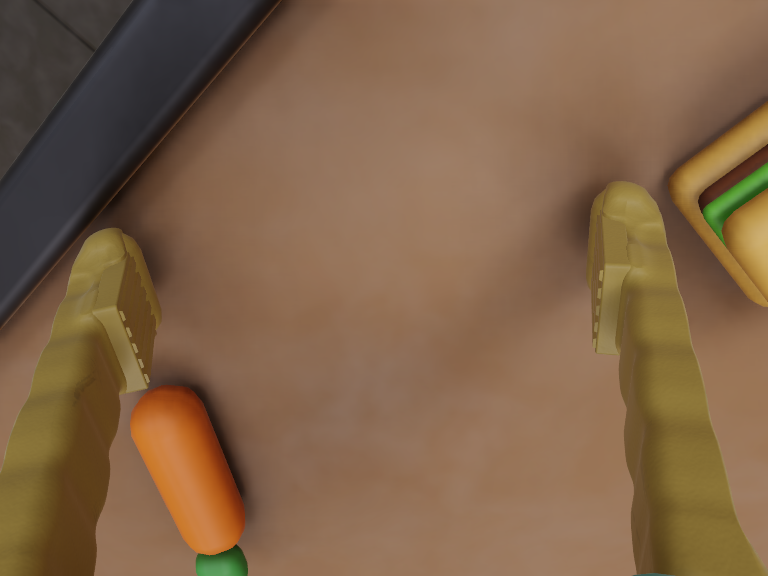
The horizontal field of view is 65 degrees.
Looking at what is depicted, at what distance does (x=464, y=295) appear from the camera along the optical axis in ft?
0.638

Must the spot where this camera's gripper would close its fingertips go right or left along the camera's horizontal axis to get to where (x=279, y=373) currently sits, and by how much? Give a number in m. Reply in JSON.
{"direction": "left", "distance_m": 0.031}

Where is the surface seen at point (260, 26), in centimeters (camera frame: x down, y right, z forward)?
(-6.6, -3.1, 15.3)

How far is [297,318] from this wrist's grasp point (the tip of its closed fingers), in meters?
0.038

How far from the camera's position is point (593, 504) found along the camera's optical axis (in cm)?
24.7

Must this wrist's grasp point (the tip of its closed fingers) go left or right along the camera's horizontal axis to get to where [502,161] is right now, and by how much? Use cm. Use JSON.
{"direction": "right", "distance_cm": 3.9}

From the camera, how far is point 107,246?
161mm

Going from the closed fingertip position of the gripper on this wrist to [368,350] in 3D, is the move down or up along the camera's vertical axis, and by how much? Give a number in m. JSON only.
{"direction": "down", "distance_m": 0.031}

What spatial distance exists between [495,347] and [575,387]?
35mm

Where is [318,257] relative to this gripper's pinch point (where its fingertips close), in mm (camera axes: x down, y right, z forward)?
(0, -15, 11)

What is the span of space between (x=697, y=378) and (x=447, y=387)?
0.118 meters

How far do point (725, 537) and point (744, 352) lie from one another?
0.501 ft

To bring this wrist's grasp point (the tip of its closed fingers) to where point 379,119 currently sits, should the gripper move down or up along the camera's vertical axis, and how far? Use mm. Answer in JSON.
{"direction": "up", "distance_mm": 36}

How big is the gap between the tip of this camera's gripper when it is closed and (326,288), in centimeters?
2.3

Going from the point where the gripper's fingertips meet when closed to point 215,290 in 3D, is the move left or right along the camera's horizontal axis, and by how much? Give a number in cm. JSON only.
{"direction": "left", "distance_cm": 4.9}

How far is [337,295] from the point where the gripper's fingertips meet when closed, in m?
0.024

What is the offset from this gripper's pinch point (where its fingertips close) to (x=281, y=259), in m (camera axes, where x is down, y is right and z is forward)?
(0.001, -0.026, 0.011)

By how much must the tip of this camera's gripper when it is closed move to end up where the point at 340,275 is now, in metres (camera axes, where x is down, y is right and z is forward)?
(0.006, -0.008, 0.014)

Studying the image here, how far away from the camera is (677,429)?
9.4cm

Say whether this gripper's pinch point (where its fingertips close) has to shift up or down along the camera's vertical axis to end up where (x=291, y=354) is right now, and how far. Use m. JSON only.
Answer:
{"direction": "down", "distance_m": 0.032}
